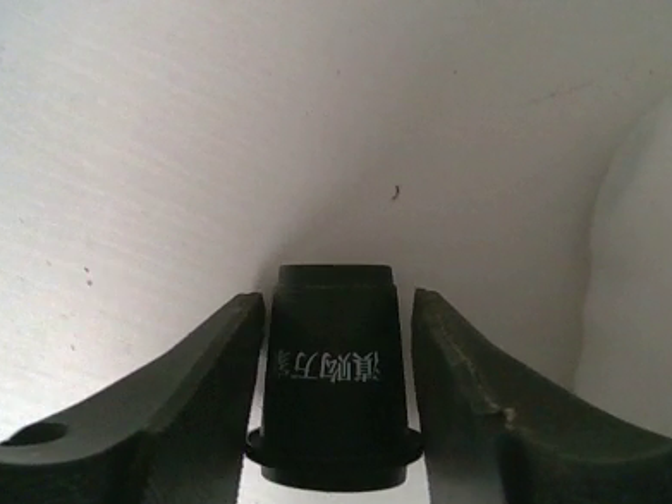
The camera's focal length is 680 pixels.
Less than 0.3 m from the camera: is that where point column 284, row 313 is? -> yep
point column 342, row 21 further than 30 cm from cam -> nope
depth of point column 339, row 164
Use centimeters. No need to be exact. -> roughly 15 cm
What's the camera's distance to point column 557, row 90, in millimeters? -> roughly 148 mm
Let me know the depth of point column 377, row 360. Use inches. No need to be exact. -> roughly 5 in
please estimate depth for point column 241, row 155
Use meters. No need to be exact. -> roughly 0.14 m
